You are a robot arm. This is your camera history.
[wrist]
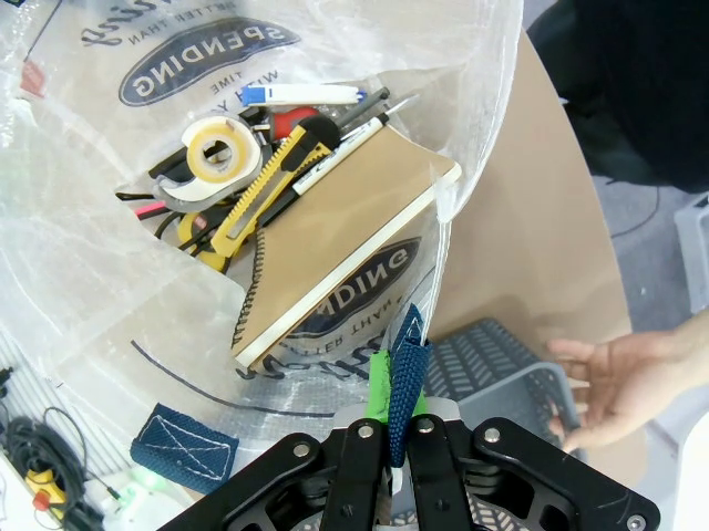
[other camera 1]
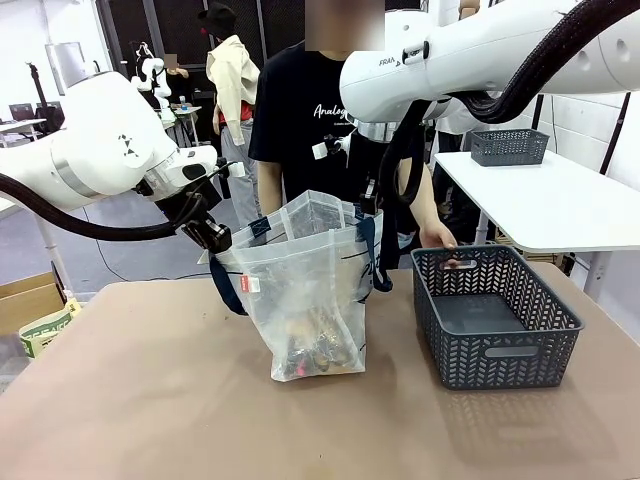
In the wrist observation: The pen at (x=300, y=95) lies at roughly 20.4 cm from the camera.
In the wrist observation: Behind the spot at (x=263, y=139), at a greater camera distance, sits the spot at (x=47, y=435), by 27.8 cm.
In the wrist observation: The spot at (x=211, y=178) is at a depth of 21.5 cm.
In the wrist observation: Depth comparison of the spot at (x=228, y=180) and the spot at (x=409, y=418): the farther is the spot at (x=228, y=180).
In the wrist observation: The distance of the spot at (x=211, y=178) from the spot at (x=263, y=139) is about 3.6 cm.
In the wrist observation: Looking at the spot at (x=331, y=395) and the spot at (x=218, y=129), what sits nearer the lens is the spot at (x=331, y=395).
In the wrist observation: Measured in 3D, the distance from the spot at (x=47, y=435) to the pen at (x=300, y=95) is 65.1 cm.
